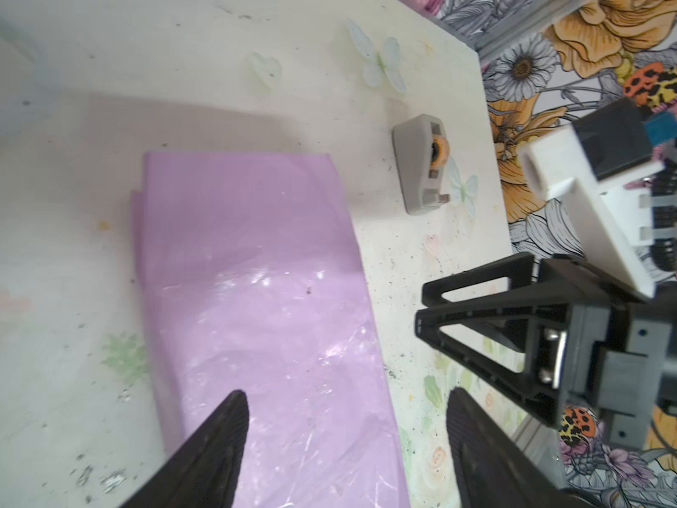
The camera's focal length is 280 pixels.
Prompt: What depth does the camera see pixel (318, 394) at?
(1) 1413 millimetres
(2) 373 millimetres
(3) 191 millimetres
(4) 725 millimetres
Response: (3) 191 millimetres

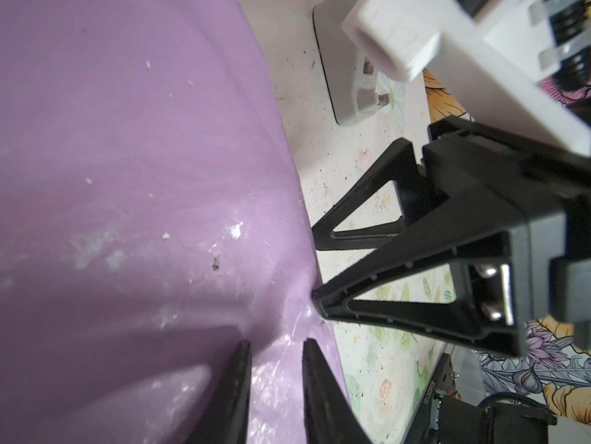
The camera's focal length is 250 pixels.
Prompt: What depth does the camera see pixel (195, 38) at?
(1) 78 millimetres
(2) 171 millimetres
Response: (1) 78 millimetres

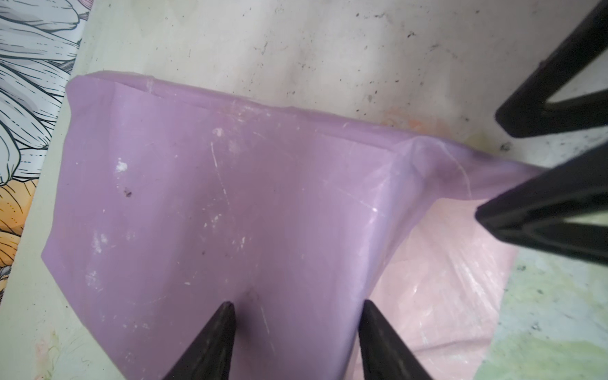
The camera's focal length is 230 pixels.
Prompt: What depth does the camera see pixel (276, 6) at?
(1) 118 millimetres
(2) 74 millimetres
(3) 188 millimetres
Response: (3) 188 millimetres

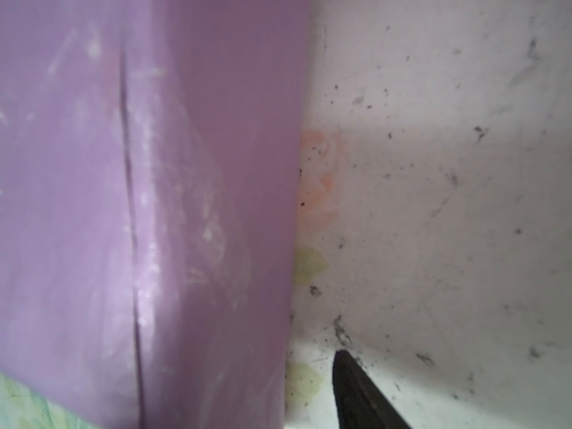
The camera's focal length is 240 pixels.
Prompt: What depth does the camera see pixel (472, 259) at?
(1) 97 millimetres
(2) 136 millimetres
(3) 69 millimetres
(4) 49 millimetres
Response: (1) 97 millimetres

